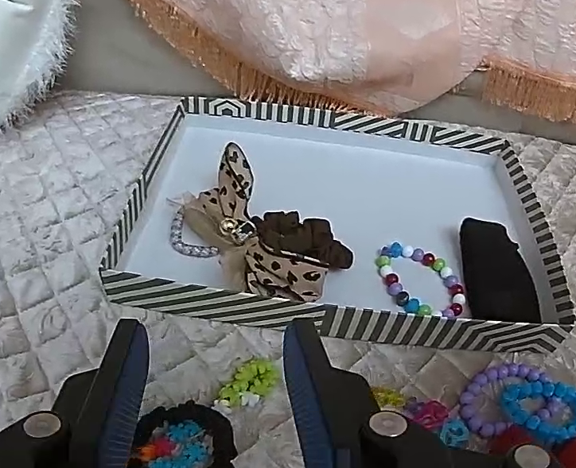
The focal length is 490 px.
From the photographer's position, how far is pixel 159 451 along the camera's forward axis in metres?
0.242

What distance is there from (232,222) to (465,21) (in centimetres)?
31.3

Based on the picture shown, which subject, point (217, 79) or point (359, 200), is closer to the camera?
point (359, 200)

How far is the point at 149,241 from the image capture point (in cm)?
36.0

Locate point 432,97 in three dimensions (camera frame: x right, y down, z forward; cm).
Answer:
(16.0, -14.5, 50.1)

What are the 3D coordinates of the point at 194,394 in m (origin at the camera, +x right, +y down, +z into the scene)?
(-0.054, 0.097, 0.278)

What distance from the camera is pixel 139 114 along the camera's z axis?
52.2 centimetres

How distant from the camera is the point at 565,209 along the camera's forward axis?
44.2 centimetres

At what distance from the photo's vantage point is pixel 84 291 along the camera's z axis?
32.7 cm

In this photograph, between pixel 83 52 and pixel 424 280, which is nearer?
pixel 424 280

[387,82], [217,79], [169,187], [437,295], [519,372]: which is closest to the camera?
[519,372]

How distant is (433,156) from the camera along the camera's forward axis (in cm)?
47.0

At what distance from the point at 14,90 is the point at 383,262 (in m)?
0.378

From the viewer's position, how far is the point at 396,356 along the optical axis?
314mm

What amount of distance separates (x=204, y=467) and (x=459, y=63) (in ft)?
1.419

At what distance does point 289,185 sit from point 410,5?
22.5 centimetres

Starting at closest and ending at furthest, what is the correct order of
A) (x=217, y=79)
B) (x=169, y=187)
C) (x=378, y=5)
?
(x=169, y=187) → (x=378, y=5) → (x=217, y=79)

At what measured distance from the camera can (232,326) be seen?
32.0cm

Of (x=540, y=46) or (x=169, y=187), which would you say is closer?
(x=169, y=187)

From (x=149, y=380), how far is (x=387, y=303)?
0.169m

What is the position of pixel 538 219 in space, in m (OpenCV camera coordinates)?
(0.214, -0.009, 0.379)

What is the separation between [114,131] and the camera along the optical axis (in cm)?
47.9

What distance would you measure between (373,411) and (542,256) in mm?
332
